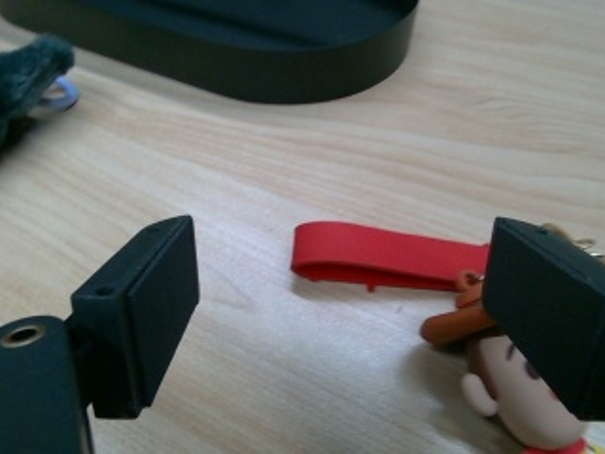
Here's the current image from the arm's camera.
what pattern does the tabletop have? light wood grain
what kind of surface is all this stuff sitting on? It's sitting on a pale tabletop with a wood look.
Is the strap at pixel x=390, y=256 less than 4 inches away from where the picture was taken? No.
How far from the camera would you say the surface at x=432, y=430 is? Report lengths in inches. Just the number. 4.6
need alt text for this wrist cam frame Dark gripper jaws open over a table, with a red strap and a cartoon-style figure keychain near the right jaw.
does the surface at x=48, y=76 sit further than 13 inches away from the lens No.
